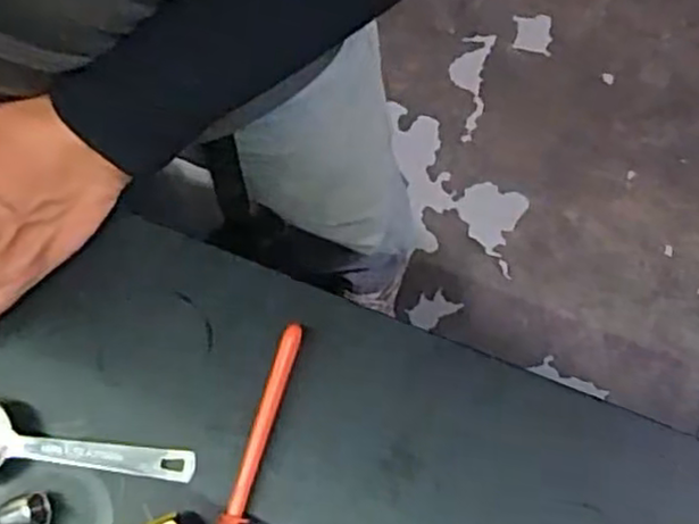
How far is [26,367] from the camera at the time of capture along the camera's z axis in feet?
1.398

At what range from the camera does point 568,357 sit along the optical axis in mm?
1321

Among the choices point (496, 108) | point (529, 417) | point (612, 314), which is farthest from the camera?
point (496, 108)

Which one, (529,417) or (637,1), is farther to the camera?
(637,1)

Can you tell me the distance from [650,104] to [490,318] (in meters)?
0.541

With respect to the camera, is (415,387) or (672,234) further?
(672,234)

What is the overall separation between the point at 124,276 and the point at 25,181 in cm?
6.8

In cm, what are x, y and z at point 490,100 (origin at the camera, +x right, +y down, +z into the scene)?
(28.4, -31.7, 151.9)

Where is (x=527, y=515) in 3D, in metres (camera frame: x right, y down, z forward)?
(0.093, 0.131, 0.375)

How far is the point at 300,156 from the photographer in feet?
2.115

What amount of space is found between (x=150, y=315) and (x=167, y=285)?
19mm

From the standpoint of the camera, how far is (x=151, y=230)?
0.446 meters

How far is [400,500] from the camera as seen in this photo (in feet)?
1.237

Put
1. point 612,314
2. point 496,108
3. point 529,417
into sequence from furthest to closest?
point 496,108 > point 612,314 > point 529,417

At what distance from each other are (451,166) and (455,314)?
303 mm

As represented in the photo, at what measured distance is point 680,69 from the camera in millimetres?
1469

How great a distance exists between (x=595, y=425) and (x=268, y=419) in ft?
0.561

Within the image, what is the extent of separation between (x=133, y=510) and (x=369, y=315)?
0.158 metres

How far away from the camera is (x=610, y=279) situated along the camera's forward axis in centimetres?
137.6

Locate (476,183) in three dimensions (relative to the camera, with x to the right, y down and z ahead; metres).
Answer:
(0.251, -0.149, 1.474)

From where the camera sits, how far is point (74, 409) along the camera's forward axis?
41.3 cm

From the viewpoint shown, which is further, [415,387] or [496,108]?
[496,108]

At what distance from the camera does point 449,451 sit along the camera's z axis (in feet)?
1.260
